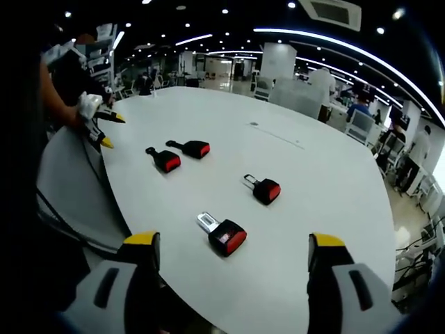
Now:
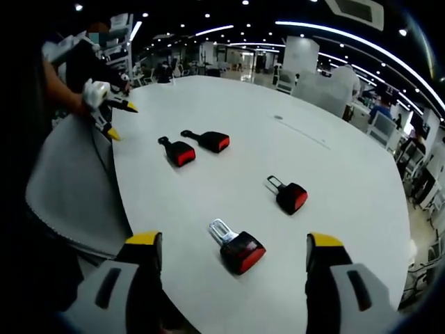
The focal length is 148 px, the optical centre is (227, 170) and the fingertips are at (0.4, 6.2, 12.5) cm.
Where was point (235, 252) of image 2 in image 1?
[221, 237]
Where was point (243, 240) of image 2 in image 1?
[227, 227]
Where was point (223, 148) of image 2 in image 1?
[204, 154]
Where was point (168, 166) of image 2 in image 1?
[157, 173]
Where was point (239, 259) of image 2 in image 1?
[225, 243]
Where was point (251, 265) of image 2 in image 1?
[236, 248]
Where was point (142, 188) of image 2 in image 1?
[135, 192]
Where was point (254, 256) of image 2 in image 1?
[236, 238]
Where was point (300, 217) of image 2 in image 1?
[275, 207]
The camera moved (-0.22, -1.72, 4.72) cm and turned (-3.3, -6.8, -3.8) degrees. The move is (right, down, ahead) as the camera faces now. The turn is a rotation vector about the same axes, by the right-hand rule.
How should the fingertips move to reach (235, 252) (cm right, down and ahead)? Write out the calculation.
In image 1: (221, 237)
Lens distortion: too large to triangulate
Depth ≈ 16.9 cm
Right of the camera ≈ 1.0 cm
Down from the camera ≈ 10.5 cm
Offset = (right, down, depth) − fingertips = (1.0, 10.5, 16.9) − (0.4, 6.2, 12.5) = (0.6, 4.3, 4.4) cm
Would the fingertips close on that exact spot? no
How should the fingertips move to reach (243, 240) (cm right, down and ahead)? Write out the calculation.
In image 1: (227, 227)
Lens distortion: too large to triangulate
Depth ≈ 18.2 cm
Right of the camera ≈ 2.2 cm
Down from the camera ≈ 9.4 cm
Offset = (right, down, depth) − fingertips = (2.2, 9.4, 18.2) − (0.4, 6.2, 12.5) = (1.8, 3.2, 5.7) cm
Would the fingertips close on that exact spot? no
